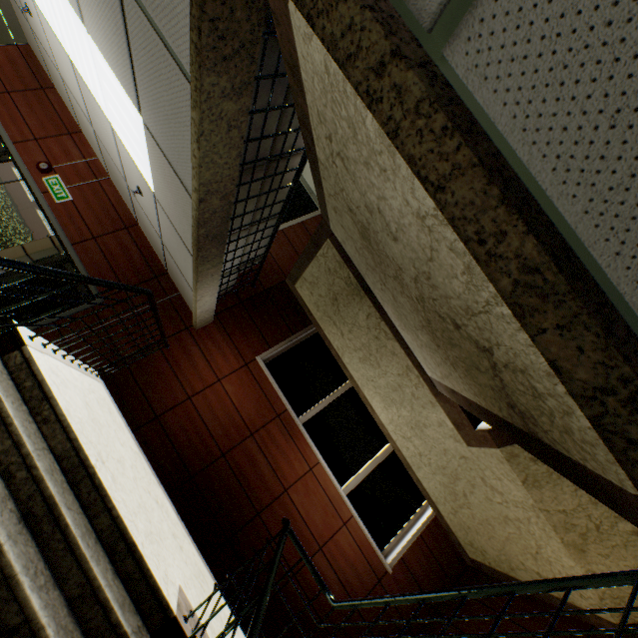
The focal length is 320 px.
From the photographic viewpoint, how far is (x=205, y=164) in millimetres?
2010

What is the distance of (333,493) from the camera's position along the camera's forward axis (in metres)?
5.20

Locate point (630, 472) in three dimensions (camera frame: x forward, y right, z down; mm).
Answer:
(776, 757, 374)

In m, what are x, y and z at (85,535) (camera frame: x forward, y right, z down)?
(2.10, -1.53, 1.42)

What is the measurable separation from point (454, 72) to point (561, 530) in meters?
4.76

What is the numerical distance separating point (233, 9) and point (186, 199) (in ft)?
5.54

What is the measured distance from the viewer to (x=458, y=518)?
5134mm

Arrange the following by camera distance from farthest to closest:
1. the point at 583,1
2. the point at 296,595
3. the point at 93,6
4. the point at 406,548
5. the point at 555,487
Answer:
the point at 406,548 → the point at 296,595 → the point at 555,487 → the point at 93,6 → the point at 583,1

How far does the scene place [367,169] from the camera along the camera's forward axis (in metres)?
1.59

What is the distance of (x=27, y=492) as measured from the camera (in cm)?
199

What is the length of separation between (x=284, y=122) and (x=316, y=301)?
125 inches

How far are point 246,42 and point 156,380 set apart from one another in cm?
454

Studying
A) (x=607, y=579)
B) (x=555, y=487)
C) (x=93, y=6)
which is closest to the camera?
(x=607, y=579)

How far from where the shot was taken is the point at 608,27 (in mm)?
545

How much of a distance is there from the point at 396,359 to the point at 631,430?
378 cm

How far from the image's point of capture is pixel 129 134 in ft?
10.7

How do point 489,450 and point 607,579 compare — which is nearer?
point 607,579

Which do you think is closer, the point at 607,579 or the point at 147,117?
the point at 607,579

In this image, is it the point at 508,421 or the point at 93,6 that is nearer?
the point at 508,421

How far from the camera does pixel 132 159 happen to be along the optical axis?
368 cm

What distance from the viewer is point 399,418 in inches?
202

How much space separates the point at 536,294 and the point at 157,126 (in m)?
2.90

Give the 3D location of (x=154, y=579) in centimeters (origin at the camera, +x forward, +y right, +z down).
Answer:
(227, -117, 185)
